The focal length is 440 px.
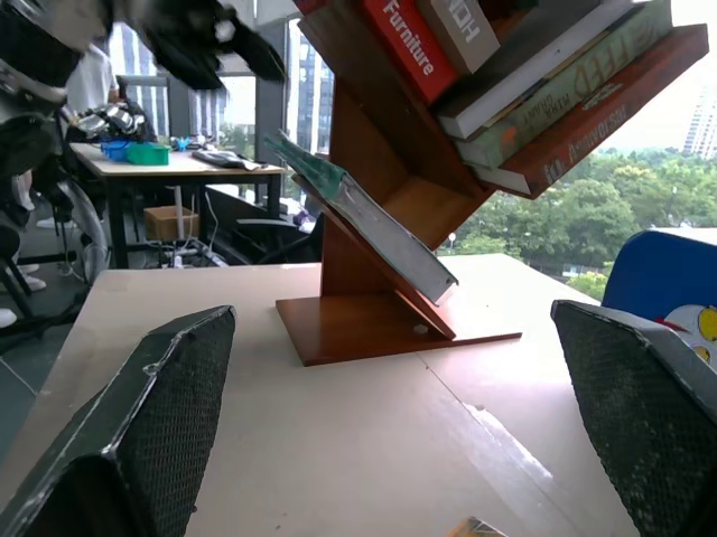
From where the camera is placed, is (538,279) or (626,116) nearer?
(626,116)

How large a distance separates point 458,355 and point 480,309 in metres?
0.131

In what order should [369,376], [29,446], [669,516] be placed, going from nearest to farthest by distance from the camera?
[669,516], [29,446], [369,376]

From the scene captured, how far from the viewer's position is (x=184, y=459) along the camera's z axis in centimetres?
7.3

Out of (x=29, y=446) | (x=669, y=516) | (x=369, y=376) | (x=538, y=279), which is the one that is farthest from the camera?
(x=538, y=279)

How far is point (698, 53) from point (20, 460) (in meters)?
0.600

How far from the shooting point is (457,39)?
341 millimetres

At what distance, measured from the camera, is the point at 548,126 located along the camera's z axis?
0.380 meters

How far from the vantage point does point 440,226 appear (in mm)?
470

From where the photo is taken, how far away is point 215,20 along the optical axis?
362 millimetres

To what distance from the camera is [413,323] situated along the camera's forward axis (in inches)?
21.57

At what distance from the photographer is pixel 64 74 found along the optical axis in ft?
1.250

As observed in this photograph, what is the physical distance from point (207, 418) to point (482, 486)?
0.300 m

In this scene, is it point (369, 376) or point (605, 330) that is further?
point (369, 376)

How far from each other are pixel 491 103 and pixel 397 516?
0.321 metres

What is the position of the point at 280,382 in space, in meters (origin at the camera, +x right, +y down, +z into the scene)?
(-0.070, 0.111, 0.430)

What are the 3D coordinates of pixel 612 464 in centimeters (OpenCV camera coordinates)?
(4.7, 3.6, 7.9)

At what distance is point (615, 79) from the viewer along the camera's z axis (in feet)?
1.217

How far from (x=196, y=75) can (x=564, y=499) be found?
1.417 ft

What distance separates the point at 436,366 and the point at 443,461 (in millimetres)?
141

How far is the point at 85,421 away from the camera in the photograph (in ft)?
0.197

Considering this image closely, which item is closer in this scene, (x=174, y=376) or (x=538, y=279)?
(x=174, y=376)

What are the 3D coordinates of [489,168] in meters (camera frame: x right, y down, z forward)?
(0.122, -0.089, 0.394)
